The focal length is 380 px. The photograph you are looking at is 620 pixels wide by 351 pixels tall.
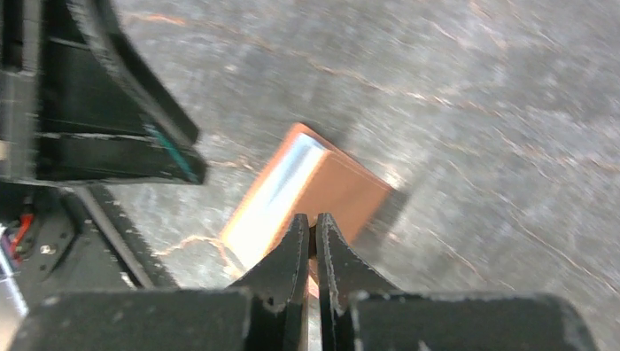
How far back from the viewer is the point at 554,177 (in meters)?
0.198

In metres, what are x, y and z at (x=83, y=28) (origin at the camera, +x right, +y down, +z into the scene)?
(-0.089, -0.058, 0.151)

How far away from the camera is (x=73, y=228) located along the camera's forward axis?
36.5 centimetres

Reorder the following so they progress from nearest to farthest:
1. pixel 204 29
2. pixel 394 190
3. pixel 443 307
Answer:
pixel 443 307, pixel 394 190, pixel 204 29

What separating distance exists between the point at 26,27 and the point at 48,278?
0.306 m

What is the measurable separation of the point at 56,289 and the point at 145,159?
26.3cm

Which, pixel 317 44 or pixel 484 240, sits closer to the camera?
pixel 484 240

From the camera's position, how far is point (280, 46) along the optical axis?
295 mm

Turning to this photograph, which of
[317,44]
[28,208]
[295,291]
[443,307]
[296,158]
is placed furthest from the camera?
[28,208]

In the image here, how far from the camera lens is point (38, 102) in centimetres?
15.4

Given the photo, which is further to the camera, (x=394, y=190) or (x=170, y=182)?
(x=394, y=190)

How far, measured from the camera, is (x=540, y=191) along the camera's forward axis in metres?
0.200

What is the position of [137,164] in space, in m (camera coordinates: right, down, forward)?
(-0.085, -0.005, 0.190)

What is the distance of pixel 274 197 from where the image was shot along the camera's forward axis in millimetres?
262

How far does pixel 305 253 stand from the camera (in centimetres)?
10.1

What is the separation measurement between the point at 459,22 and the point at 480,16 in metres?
0.012

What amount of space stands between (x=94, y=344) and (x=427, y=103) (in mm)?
232

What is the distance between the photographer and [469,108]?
8.80 inches

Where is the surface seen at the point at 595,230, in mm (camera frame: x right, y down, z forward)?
(143, 27, 186)

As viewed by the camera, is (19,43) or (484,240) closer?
(19,43)

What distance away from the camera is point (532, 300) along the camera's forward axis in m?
0.033

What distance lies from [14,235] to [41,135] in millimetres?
322

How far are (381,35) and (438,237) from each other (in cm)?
13.9
